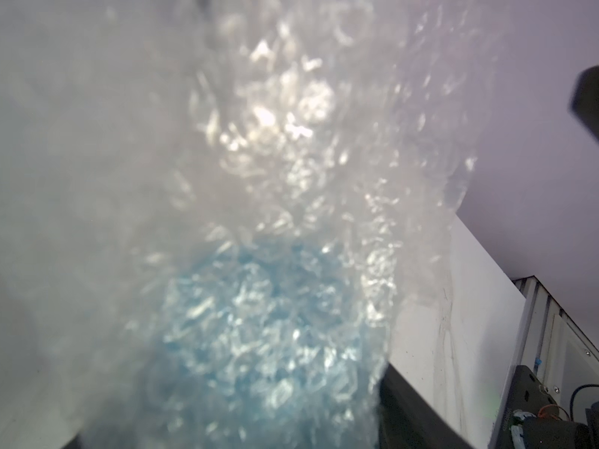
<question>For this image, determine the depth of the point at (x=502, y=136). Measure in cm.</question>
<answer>49</answer>
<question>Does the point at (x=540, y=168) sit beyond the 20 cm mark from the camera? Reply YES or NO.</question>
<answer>YES.</answer>
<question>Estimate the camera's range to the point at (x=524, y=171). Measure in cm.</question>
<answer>50</answer>
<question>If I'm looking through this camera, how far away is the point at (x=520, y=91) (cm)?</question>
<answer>45</answer>
